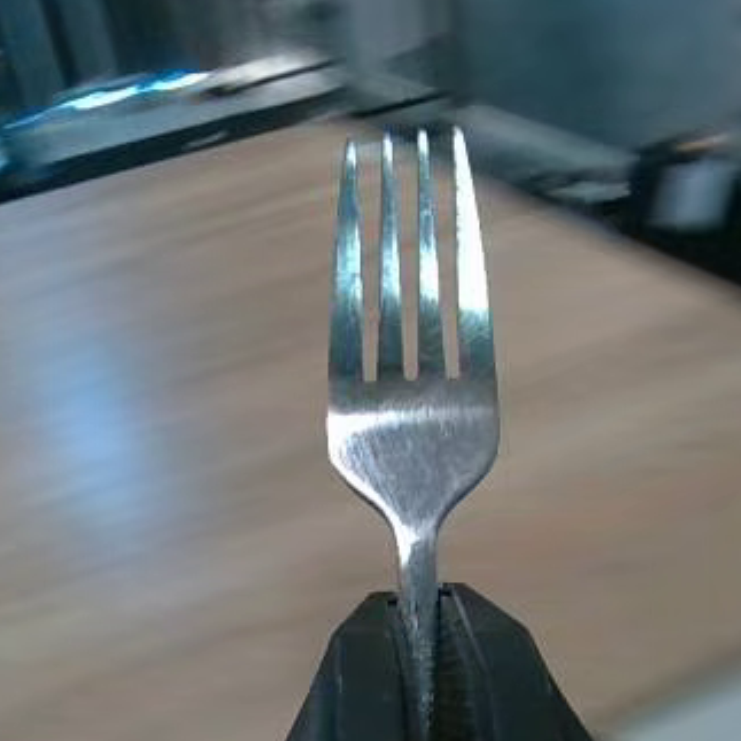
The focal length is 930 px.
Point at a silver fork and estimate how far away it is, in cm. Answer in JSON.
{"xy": [414, 441], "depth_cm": 12.2}
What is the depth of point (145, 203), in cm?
76.4
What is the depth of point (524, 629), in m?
0.09
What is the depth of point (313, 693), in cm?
8.6
